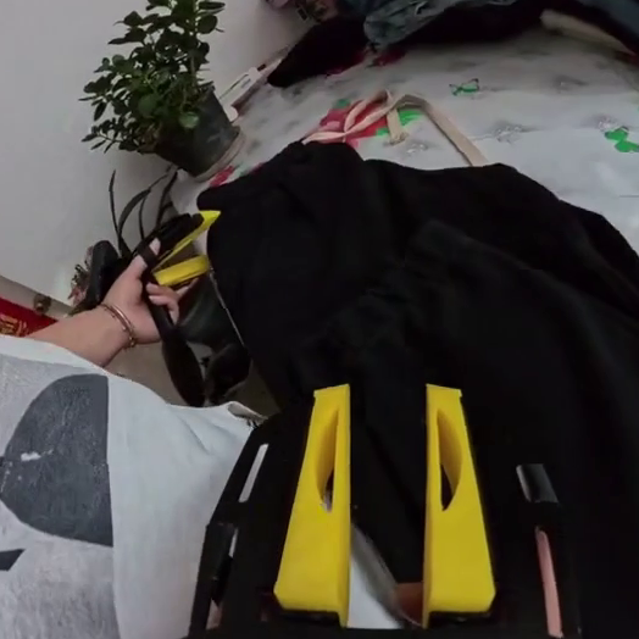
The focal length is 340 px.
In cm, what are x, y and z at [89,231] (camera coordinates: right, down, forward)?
(-77.0, -32.9, 102.7)

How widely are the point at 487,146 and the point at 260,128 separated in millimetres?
649

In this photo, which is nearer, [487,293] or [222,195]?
[487,293]

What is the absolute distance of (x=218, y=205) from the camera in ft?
1.564

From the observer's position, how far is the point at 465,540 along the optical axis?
5.6 cm

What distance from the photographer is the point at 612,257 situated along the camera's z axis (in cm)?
20.1

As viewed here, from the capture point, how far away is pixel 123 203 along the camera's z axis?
1.030 m

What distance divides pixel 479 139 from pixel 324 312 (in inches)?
11.21

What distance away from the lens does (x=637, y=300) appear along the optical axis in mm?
175

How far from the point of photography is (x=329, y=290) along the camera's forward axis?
338mm

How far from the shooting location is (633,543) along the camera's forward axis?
10.7 cm

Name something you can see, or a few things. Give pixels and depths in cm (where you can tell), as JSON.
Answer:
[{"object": "doubled black pants", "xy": [535, 351]}, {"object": "potted plant", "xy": [164, 77]}, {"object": "pale strap", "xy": [453, 137], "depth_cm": 38.9}]

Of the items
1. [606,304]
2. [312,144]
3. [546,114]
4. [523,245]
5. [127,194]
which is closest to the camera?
[606,304]

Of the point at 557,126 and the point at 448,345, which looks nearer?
the point at 448,345

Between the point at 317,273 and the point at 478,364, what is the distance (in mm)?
195

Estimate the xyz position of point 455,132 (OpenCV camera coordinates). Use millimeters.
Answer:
(161, -247, 391)

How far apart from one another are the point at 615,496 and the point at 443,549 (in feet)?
0.546

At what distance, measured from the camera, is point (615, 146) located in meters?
0.254
